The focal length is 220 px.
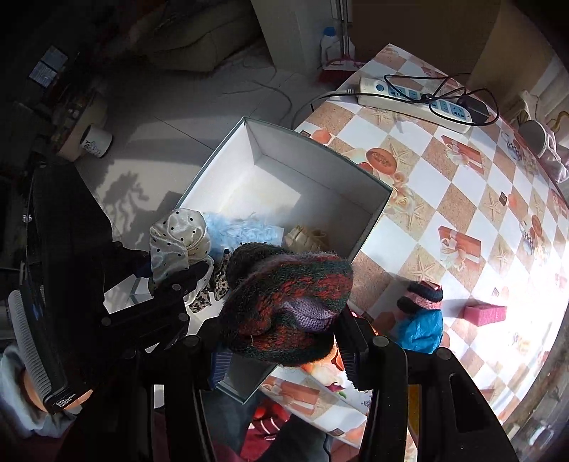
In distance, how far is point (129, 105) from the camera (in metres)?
1.301

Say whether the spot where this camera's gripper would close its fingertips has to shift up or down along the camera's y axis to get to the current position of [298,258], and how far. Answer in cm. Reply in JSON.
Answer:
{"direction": "up", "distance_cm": 2.9}

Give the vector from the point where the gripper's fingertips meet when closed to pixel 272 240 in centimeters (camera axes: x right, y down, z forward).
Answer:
(-1.9, -3.8, 14.4)

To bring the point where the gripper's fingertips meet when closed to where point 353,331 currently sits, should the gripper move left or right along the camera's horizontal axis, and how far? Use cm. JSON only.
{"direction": "right", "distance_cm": 2.7}

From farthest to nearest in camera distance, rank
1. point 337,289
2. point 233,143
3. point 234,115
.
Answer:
1. point 234,115
2. point 233,143
3. point 337,289

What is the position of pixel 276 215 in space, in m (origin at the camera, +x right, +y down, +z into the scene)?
(-0.015, -0.039, 0.315)

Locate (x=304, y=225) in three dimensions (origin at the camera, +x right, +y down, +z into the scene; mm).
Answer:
(25, -24, 306)

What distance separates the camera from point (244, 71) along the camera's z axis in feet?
3.491

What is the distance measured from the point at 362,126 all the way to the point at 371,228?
0.214m

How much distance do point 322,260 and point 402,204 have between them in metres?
0.254

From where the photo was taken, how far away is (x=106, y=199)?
3.814ft

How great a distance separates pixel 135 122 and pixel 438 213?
1.909 metres

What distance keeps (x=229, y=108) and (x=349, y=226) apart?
1.107 meters

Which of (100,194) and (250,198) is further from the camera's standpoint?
(100,194)

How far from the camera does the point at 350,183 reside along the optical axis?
9.86 inches

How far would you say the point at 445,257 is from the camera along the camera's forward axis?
26.4 cm

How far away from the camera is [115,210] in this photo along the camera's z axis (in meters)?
1.121

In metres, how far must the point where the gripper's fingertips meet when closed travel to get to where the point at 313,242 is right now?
0.143

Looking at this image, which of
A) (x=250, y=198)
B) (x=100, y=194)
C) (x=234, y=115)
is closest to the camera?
(x=250, y=198)

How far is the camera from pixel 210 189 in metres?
0.275

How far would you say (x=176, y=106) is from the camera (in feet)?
3.723

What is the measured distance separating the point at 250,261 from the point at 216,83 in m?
1.491

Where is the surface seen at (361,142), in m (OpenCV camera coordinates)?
(0.119, -0.158, 0.310)

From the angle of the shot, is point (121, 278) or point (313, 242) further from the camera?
point (313, 242)

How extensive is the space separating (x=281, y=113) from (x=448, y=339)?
1.099m

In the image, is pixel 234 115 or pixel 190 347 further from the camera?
pixel 234 115

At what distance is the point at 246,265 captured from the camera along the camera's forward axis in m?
0.108
